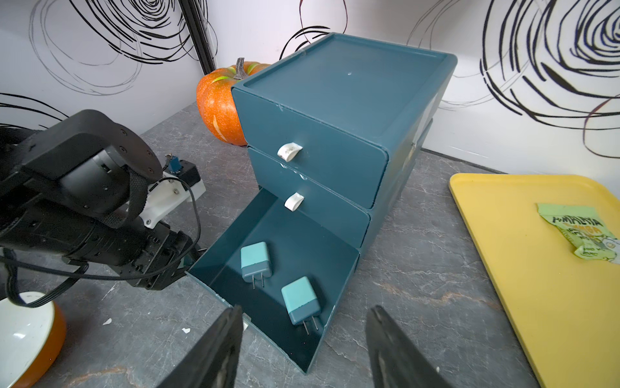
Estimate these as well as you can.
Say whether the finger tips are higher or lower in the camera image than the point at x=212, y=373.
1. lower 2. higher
2. higher
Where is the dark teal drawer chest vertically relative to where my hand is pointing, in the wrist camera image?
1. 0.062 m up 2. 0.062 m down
1. 0.062 m up
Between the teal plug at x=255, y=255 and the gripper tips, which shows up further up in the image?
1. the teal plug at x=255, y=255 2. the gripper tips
1. the teal plug at x=255, y=255
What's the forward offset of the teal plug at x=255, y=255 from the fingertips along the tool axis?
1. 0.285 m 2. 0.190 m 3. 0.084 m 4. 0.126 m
2. 0.190 m
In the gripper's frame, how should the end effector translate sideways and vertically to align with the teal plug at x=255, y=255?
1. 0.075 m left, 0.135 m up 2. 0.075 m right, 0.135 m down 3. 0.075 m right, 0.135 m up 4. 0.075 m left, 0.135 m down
4. 0.075 m left, 0.135 m down
